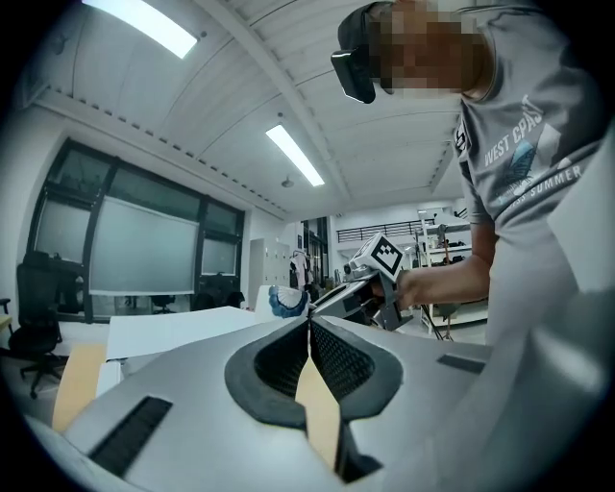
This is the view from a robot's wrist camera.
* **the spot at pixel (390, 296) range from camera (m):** 0.205
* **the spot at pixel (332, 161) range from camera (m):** 1.826
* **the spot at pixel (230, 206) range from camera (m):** 2.631
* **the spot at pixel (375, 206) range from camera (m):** 2.914
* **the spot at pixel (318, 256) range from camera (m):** 4.193
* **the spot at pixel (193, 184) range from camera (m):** 1.846
